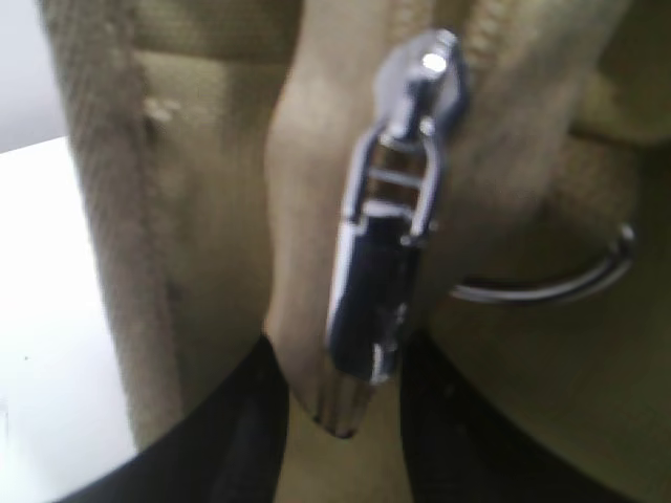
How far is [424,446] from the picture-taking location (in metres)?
0.095

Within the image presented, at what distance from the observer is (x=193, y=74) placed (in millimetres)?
72

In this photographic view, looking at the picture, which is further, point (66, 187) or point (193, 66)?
point (66, 187)

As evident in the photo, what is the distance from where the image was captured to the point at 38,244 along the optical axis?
0.265m

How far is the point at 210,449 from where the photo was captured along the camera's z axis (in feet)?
0.241

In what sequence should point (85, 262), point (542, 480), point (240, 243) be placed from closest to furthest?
point (542, 480)
point (240, 243)
point (85, 262)

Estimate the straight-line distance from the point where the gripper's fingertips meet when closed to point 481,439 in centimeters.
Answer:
4.8

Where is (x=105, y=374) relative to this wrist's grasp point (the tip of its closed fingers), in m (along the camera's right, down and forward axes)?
(-0.092, 0.023, 0.083)

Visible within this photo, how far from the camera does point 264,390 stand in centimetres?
9.2

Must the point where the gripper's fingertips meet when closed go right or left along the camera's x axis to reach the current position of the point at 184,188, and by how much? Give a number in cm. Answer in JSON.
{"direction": "left", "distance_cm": 2.6}

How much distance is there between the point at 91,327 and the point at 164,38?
18.6 centimetres

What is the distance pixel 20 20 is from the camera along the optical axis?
34.4 cm

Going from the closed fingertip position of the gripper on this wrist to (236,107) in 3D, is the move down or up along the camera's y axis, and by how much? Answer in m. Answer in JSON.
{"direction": "up", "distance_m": 0.050}

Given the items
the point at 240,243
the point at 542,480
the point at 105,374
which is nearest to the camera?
the point at 542,480

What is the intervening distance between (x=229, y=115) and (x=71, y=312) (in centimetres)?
19.1

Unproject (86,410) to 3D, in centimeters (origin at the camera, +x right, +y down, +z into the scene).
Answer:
(-9.1, 6.4, 19.0)

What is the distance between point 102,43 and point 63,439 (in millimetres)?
162

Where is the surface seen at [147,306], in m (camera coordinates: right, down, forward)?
(-0.033, 0.013, 0.090)

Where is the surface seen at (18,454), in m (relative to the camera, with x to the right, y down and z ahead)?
(-0.107, 0.074, 0.175)

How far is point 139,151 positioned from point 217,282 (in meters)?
0.028

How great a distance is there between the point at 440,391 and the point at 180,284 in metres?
0.049

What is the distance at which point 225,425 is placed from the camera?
0.262 ft

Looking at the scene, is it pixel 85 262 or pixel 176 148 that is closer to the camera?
pixel 176 148

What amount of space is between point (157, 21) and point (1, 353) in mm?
194

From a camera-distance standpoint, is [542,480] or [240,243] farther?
[240,243]

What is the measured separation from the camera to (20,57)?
0.353 m

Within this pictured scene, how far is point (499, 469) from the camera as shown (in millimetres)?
68
